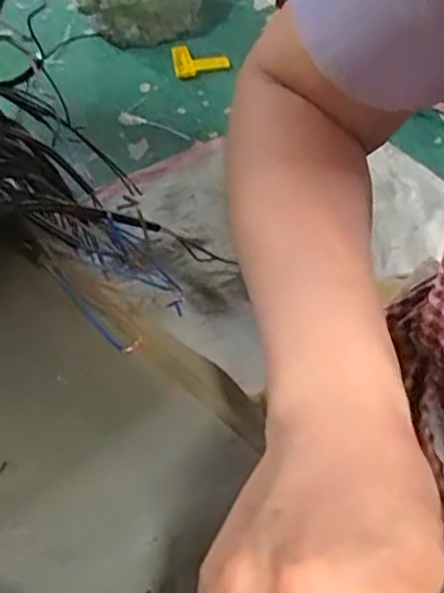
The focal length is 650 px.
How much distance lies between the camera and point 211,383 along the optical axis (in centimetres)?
31.0

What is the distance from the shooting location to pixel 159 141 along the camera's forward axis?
1.524m

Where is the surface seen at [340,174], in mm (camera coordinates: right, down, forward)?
(55, -57, 295)

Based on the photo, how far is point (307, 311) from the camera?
247mm

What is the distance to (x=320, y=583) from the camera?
16.5cm

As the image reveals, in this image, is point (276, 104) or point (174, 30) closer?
point (276, 104)

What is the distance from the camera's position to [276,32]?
0.317 m

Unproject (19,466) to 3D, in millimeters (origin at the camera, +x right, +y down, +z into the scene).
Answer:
(-87, 72, 284)

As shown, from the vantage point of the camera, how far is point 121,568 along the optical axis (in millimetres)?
256

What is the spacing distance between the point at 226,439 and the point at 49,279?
13.1cm

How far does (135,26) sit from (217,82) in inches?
9.69

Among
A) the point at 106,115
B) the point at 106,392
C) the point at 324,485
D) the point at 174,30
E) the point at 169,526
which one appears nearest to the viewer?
the point at 324,485

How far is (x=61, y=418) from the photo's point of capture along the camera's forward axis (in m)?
0.296

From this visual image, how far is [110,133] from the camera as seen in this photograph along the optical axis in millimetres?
1515

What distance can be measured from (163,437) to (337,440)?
0.099m

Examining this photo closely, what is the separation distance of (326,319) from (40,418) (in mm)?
142

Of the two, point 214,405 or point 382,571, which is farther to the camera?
point 214,405

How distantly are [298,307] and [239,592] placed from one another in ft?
0.349

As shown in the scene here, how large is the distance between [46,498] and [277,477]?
0.374 ft

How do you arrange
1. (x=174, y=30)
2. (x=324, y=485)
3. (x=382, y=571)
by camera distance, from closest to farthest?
(x=382, y=571) → (x=324, y=485) → (x=174, y=30)

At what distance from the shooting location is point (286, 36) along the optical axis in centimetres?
31.2

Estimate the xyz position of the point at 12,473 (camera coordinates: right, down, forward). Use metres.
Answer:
(-0.089, 0.075, 0.283)
